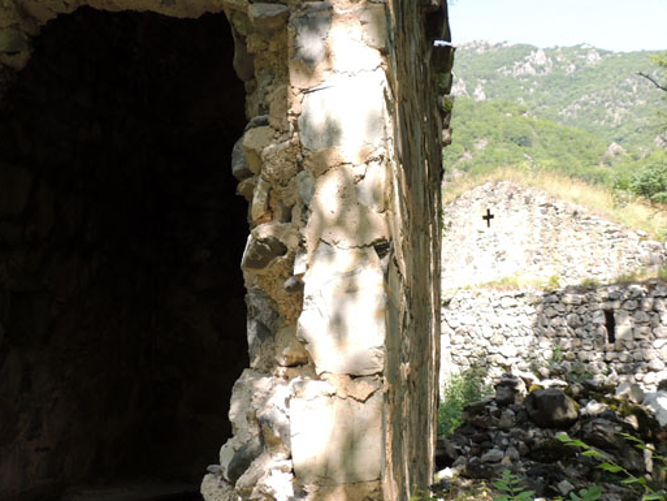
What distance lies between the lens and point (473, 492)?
4339 millimetres

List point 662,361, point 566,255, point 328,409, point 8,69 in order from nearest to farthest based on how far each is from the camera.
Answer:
point 328,409
point 8,69
point 662,361
point 566,255

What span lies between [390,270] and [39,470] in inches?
137

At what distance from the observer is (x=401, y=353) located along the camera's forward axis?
7.35 ft

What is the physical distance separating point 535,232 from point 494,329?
2930 millimetres

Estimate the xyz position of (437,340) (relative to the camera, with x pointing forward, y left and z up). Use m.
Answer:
(6.05, -1.01, -0.86)

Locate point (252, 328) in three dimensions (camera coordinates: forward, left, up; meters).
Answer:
(2.33, 0.29, -0.29)

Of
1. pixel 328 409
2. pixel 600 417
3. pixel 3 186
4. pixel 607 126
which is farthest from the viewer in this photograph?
pixel 607 126

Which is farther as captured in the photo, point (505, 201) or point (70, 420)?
point (505, 201)

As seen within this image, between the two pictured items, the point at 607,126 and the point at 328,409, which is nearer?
the point at 328,409

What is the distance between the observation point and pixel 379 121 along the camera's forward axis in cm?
187

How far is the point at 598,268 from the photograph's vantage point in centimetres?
1362

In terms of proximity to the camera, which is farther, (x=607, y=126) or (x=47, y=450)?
(x=607, y=126)

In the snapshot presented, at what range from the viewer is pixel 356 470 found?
66.6 inches

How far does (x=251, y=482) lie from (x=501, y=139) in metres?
35.8

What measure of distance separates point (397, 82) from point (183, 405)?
426cm

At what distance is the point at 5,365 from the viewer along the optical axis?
4.11m

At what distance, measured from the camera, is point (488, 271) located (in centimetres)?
1547

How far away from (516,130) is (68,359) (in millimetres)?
35234

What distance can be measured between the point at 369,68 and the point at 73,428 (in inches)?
152

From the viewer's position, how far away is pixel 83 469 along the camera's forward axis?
4734mm

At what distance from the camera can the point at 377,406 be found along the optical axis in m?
1.72

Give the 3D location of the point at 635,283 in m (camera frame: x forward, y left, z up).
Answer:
(11.82, -5.78, -0.62)
